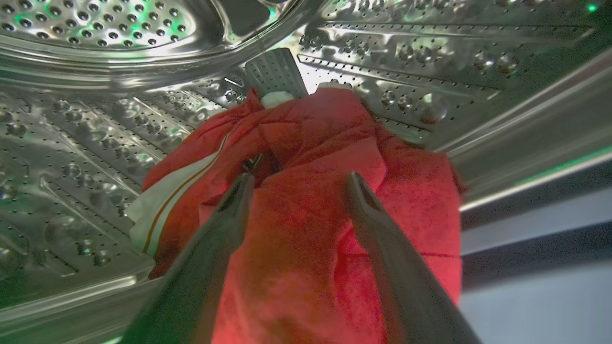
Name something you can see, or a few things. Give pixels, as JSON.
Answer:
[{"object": "drum", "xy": [86, 143]}, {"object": "clothes", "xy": [306, 139]}]

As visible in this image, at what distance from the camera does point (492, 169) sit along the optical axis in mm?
114

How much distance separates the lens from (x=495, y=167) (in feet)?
0.37
